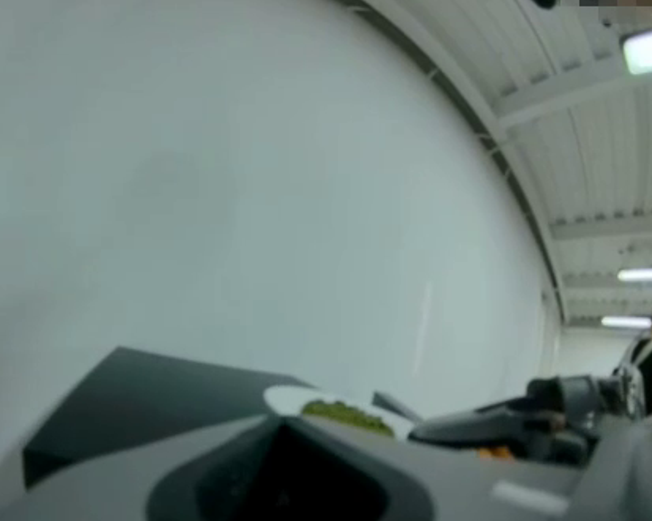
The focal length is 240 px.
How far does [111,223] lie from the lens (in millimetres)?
331

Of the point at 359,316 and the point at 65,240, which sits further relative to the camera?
the point at 359,316

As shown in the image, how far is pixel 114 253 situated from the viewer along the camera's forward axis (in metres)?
0.33

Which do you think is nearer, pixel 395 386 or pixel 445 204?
pixel 395 386

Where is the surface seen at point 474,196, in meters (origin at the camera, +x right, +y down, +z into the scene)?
(0.846, -0.378, 1.300)

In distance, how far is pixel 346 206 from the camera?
67.4 centimetres

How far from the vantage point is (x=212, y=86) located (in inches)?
19.32

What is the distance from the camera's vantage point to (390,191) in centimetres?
80.7

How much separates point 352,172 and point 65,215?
2.336 feet

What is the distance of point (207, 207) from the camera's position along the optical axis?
448 millimetres

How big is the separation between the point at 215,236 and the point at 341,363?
1.456ft

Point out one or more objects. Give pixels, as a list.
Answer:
- plate (288, 400)

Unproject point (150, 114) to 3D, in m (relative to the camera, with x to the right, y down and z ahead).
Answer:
(-0.355, -0.335, 0.398)

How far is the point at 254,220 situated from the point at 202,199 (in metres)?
0.12

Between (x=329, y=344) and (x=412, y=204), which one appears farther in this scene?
(x=412, y=204)

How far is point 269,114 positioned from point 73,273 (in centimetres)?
57.6

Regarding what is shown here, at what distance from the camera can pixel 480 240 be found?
126.3cm

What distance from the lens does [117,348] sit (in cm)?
29.8
